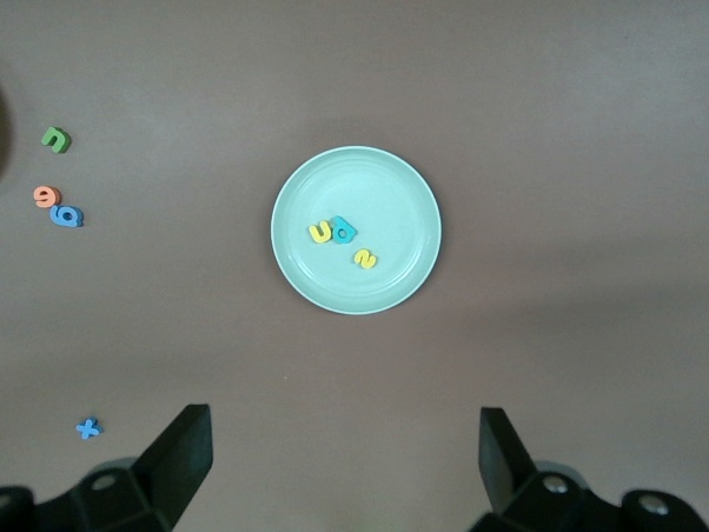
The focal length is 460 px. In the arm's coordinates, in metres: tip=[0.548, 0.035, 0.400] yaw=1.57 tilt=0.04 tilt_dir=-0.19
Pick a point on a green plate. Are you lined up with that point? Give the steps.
Green plate: at (299, 285)
Going straight down, the gripper lands at: (369, 252)
Gap right in the image ≈ -0.085 m
Gap up in the image ≈ -0.039 m
Image right, in the arm's axes = (cos(yaw), sin(yaw)) = (cos(1.57), sin(1.57)) = (0.001, 1.000)
Image up, in the arm's axes = (-sin(yaw), cos(yaw)) = (-1.000, 0.001)
Move = gap right × image right + gap up × image up = -0.085 × (0.001, 1.000) + (-0.039) × (-1.000, 0.001) = (0.039, -0.085) m
Target = tip + move = (0.548, 0.035) + (0.039, -0.085) = (0.587, -0.050) m
Distance to move = √(0.039² + (-0.085)²) = 0.094 m
Lined up (within 0.02 m)? 0.094 ≥ 0.02, so no
